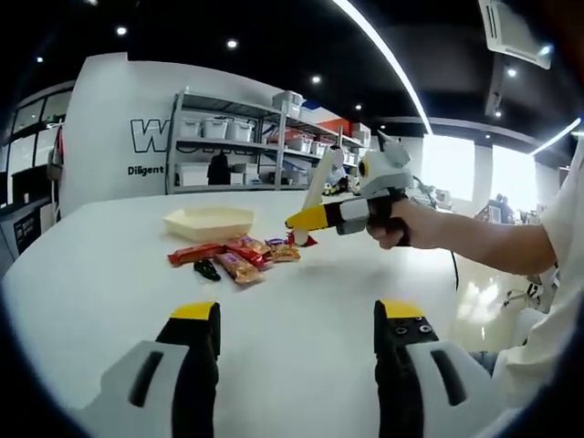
measured depth of the point at (385, 262) (m)	0.3
range to the point at (287, 100) (m)	2.5
the point at (307, 128) distance from viewpoint (m)	3.2
range the point at (213, 183) to the point at (307, 128) (m)	1.9
